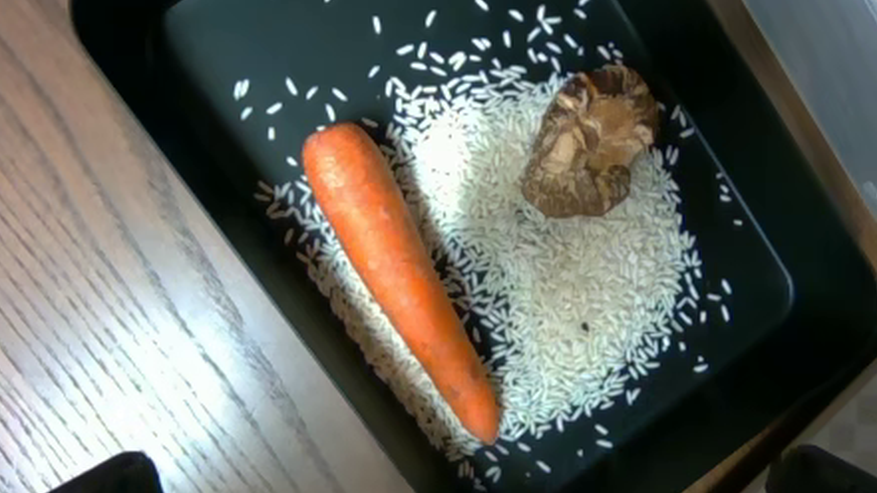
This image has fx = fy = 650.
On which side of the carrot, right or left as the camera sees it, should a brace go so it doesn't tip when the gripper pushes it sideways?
left
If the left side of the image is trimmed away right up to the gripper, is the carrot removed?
yes
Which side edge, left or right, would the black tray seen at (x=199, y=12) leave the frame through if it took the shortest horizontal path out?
left
